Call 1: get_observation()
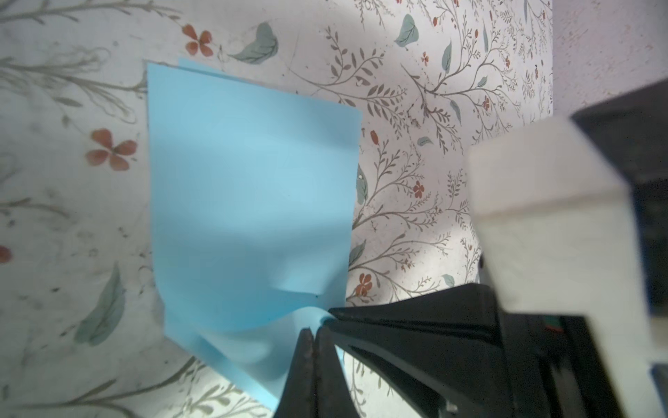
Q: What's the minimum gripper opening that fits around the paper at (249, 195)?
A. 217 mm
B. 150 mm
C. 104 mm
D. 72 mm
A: C
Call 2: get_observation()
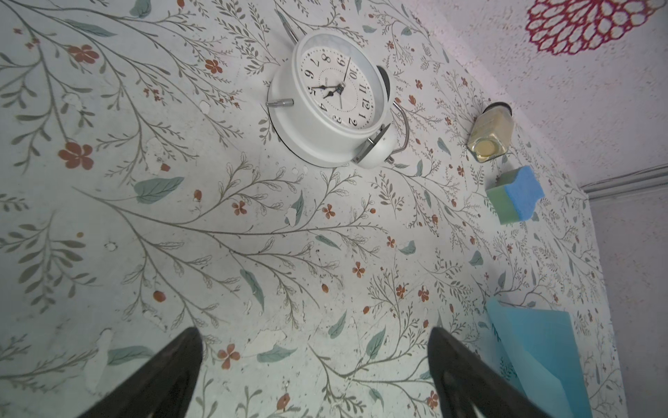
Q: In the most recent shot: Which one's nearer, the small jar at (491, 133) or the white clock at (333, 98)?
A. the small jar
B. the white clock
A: B
